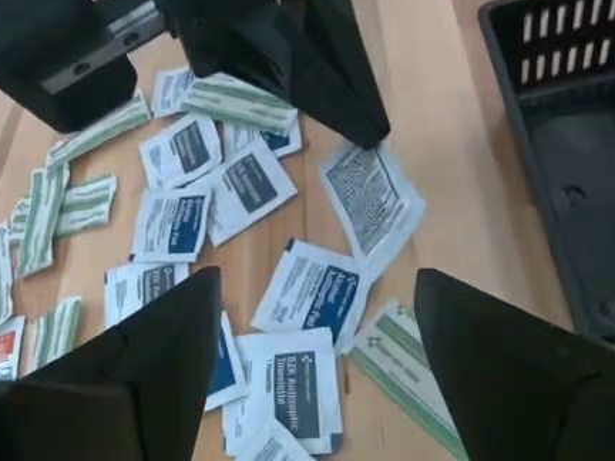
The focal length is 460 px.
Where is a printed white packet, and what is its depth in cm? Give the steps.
Pixel: (181, 154)
Edge pixels: (145, 173), (217, 132)
Span in the image = sqrt((217 - 145)^2 + (173 - 132)^2) = 83 px
Real span ≈ 5.6 cm
Depth = focal length * real span / span in the image = 460 * 5.6 / 83 = 31.0 cm
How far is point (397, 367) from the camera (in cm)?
20.0
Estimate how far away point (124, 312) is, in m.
0.26
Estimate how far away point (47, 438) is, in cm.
4.0
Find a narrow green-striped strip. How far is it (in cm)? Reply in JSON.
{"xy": [422, 416], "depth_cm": 18.9}
